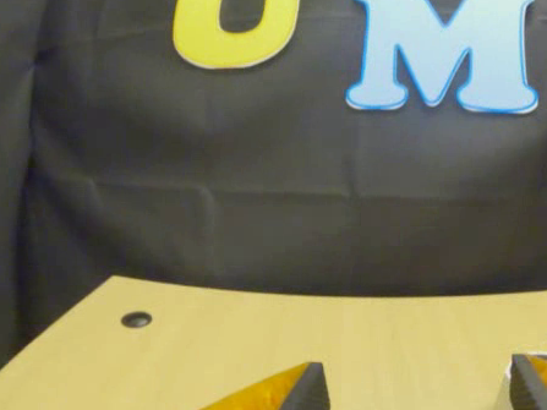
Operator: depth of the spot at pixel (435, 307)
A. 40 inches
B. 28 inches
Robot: B
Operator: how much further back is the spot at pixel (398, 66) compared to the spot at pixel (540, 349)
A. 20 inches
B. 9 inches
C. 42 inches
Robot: B
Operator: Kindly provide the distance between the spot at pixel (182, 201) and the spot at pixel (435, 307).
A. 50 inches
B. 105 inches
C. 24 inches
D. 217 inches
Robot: C
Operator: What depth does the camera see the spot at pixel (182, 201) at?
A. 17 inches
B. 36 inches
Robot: B
